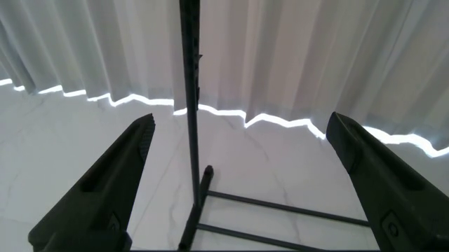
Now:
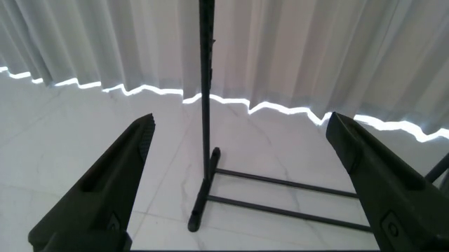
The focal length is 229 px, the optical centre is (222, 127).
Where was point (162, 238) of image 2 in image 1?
out of view
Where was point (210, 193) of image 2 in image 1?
[201, 221]
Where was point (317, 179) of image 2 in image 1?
[319, 203]
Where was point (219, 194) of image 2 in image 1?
[211, 221]
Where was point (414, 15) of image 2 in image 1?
[427, 22]
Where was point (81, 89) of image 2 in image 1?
[66, 97]
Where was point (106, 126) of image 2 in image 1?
[90, 140]
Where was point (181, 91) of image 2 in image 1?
[172, 101]
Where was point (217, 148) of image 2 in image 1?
[209, 167]
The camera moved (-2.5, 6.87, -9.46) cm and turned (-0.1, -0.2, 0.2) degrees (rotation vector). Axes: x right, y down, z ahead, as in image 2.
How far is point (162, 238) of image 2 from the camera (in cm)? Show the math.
Same point in image 1: out of view, so can't triangulate
Estimated depth ≈ 76.5 cm
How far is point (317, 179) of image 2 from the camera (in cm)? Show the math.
Same point in image 1: (319, 203)
Lens distortion: small
With the camera's turn undone = (319, 203) rotated by (0.1, 0.2, -0.2) degrees = (320, 202)
Shift in y = 202 − 179 = 23 px
Pixels from centre = 202 − 127 = 75 px
Depth = (focal length × move down − pixels from centre × move ahead) / shift = (229 × 6.87 − 75 × (-9.46)) / 23 = (1573.23 − (-709.5)) / 23 = 2282.73 / 23 = 99.2 cm
